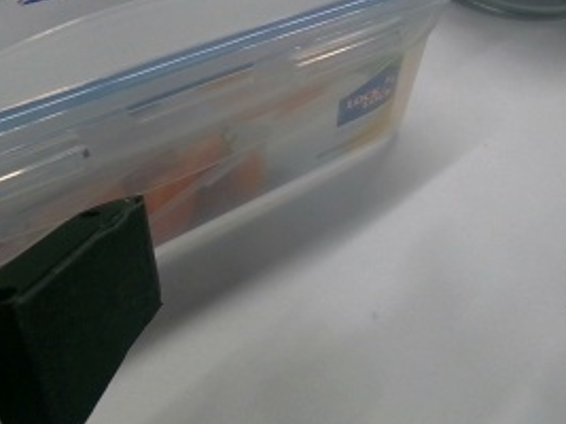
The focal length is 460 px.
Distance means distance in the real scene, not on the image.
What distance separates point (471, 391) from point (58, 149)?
0.119 m

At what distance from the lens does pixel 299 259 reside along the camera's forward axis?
0.486 ft

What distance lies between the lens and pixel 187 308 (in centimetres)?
13.8

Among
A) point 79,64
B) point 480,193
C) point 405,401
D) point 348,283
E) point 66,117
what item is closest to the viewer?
point 66,117

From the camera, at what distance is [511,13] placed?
242 millimetres

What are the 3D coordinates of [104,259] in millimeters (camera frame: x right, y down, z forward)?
(-28, 8, 76)

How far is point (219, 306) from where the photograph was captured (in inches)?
5.43

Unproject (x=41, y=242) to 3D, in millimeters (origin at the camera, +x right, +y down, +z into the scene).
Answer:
(-37, 5, 74)

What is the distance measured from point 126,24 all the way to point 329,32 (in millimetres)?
141

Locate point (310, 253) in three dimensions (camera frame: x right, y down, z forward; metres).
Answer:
(0.009, 0.014, 0.150)

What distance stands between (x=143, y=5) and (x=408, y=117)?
0.458 ft

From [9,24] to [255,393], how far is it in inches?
7.18

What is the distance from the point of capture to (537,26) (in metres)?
0.233

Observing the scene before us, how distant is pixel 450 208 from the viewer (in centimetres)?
16.0

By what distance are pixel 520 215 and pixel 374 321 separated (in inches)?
2.79

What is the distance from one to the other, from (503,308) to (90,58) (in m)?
0.194

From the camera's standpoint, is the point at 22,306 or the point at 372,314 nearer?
the point at 22,306

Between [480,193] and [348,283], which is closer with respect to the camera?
[348,283]

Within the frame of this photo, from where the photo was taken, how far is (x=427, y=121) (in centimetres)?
18.8

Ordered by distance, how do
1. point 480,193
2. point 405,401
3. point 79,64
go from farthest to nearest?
point 79,64 → point 480,193 → point 405,401

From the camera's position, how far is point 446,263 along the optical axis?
146mm

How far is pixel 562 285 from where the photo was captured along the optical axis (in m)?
0.141

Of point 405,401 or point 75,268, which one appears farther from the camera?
point 405,401
